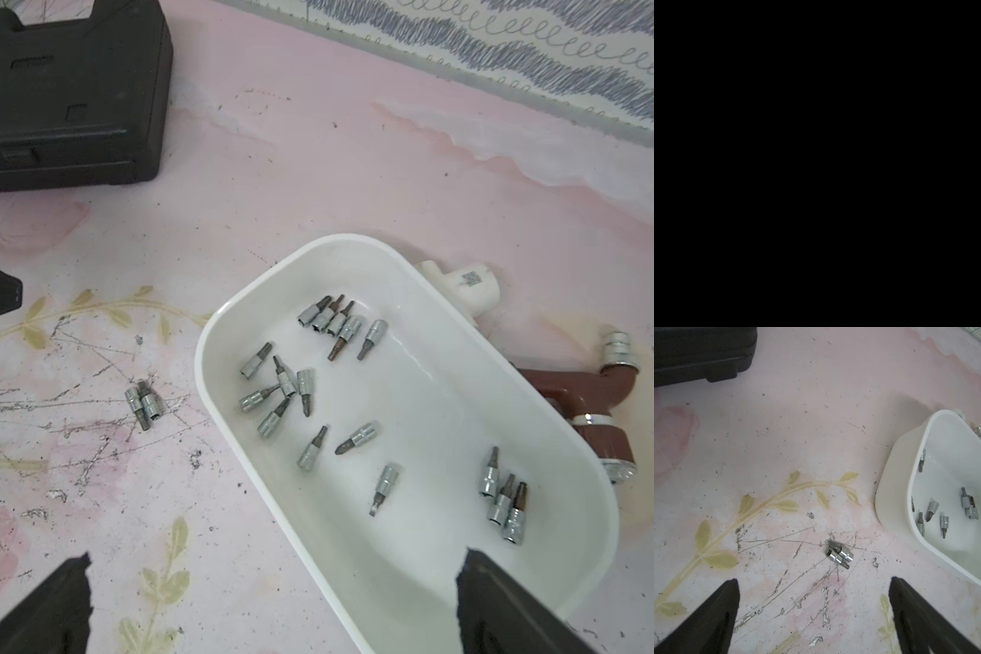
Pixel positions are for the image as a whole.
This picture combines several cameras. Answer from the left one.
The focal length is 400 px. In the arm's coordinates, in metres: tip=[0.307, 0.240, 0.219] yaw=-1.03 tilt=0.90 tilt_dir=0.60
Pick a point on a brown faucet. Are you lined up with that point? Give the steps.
Brown faucet: at (593, 407)
Spot straight below the gripper: (291, 555)
Gap right in the picture: about 0.205 m
Gap up in the picture: about 0.087 m
Picture right, in the arm's axes = (cos(yaw), sin(yaw)) = (cos(-1.03), sin(-1.03)) = (0.515, -0.857)
Picture up, in the arm's axes = (-sin(yaw), cos(yaw)) = (0.857, 0.515)
Move = gap right * picture right + gap up * picture up = 0.205 * (0.515, -0.857) + 0.087 * (0.857, 0.515) = (0.180, -0.131) m
Goal = tip + move = (0.307, 0.240) + (0.180, -0.131) = (0.487, 0.109) m
Distance to move = sqrt(0.180^2 + (-0.131)^2) = 0.223 m
Lined up (within 0.02 m)? 0.223 >= 0.02, so no
